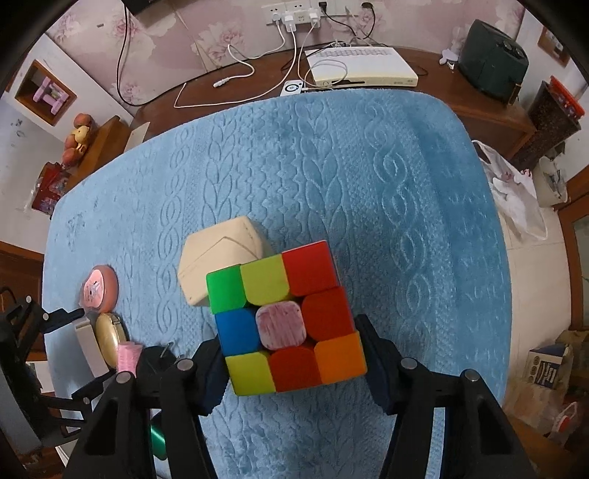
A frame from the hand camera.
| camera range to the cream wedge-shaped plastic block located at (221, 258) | 123 millimeters |
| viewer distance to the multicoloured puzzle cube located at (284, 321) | 82 millimeters |
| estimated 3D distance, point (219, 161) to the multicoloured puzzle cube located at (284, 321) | 144 millimeters |
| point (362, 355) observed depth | 77 millimeters |
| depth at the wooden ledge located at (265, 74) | 573 millimeters |
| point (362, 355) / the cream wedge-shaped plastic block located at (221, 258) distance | 89 millimeters |
